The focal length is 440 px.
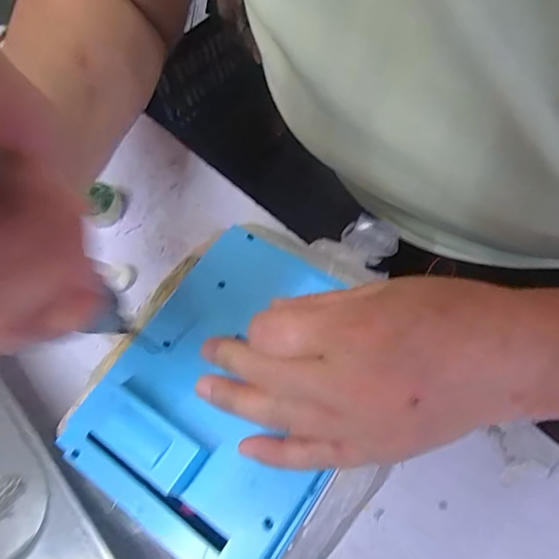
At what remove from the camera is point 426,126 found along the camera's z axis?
205 millimetres

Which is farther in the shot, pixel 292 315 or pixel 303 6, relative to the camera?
pixel 303 6

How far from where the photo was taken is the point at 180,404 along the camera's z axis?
21.8cm

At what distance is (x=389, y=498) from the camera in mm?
237

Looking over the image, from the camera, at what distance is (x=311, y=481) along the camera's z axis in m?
0.195

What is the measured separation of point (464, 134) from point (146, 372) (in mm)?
192

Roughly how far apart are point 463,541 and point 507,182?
185mm

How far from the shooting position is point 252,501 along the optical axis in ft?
0.630

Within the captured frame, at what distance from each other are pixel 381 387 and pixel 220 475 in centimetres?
9.3

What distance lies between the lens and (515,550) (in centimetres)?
21.8

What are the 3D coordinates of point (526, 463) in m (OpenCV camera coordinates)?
(0.138, 0.103, 0.235)

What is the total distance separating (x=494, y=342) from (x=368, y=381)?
56 mm

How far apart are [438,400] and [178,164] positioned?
0.286m

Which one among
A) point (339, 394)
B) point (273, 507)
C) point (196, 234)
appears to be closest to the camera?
point (339, 394)

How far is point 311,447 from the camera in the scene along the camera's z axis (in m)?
0.184

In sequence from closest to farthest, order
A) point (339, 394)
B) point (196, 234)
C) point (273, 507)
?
point (339, 394) < point (273, 507) < point (196, 234)

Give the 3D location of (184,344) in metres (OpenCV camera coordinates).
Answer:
(-0.051, 0.035, 0.234)

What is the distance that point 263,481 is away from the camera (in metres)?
0.196

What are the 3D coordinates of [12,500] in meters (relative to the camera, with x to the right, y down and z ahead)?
(-0.162, 0.134, 0.257)

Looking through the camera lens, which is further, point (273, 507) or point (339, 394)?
point (273, 507)

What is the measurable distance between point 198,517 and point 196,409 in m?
0.049

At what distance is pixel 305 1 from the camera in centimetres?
20.2

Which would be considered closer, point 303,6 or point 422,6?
point 422,6
